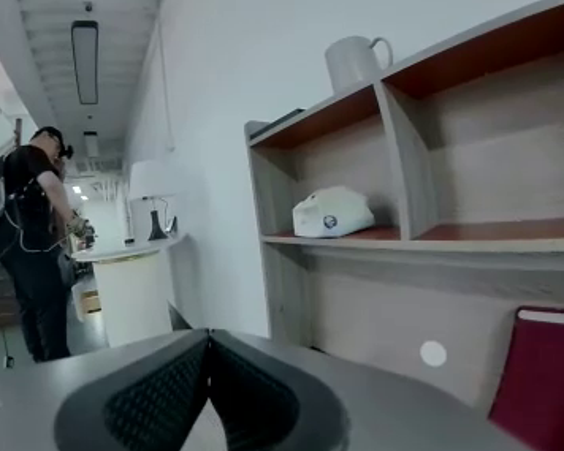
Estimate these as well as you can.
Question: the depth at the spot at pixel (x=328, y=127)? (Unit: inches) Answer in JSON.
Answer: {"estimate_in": 18.3}

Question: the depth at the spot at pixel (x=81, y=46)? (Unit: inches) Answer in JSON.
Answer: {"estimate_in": 44.3}

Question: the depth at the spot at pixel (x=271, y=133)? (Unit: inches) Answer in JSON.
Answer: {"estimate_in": 18.0}

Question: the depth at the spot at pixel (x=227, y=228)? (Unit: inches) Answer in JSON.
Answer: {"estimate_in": 37.1}

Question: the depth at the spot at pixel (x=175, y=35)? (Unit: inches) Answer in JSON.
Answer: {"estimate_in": 45.3}

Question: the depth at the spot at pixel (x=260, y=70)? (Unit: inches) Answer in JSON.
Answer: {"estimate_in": 25.6}

